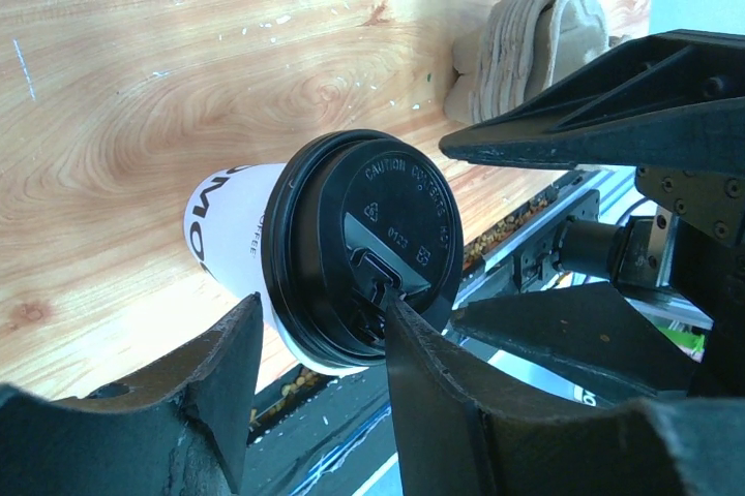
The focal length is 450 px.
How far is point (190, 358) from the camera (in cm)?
9.2
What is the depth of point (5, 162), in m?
0.183
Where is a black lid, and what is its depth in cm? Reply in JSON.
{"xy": [360, 229], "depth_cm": 15.2}
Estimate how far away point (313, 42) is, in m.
0.264
